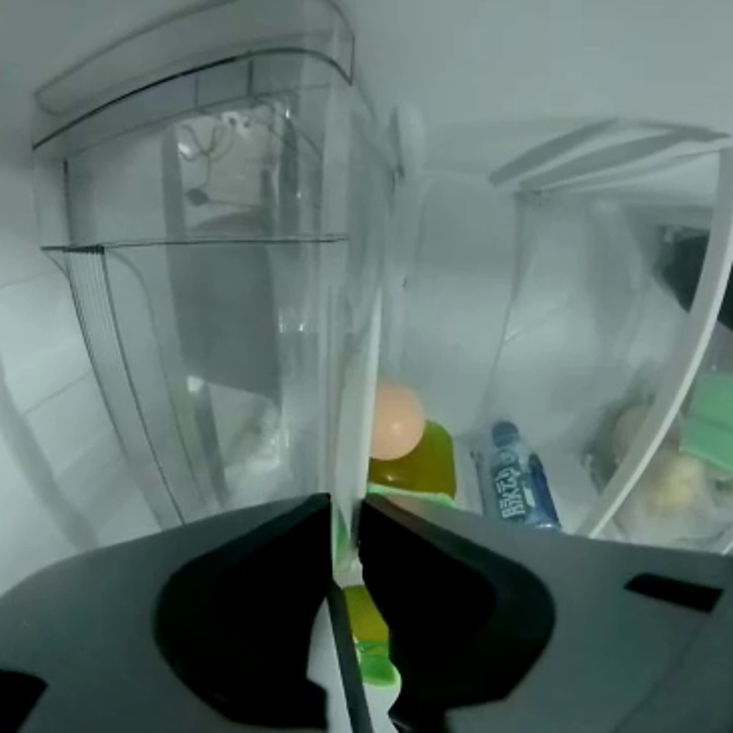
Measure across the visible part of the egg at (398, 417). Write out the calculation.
Physical size ≈ 3.6 cm
Opposite edges: (395, 457), (402, 385)
Size in the image = √((402 - 395)² + (457 - 385)²) = 72 px
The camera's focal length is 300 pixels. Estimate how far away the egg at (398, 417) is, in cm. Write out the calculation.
Depth = focal length × physical size / size in the image = 300 × 3.6 / 72 = 15.0 cm
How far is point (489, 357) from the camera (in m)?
0.402
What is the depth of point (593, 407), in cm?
39.8
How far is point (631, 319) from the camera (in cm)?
33.7
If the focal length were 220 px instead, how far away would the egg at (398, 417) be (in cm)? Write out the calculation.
Depth = focal length × physical size / size in the image = 220 × 3.6 / 72 = 11.0 cm
